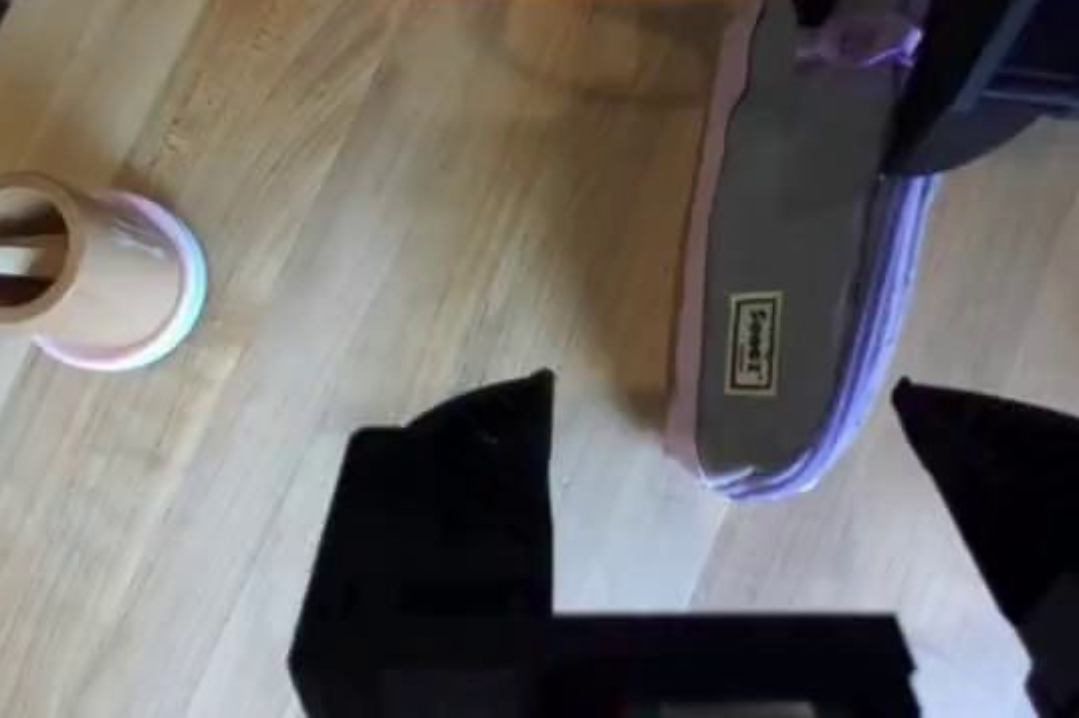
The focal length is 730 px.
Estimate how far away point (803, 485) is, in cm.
25.5
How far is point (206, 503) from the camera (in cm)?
32.8
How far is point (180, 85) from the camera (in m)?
0.349
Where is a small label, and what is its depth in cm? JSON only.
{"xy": [757, 305], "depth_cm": 27.4}
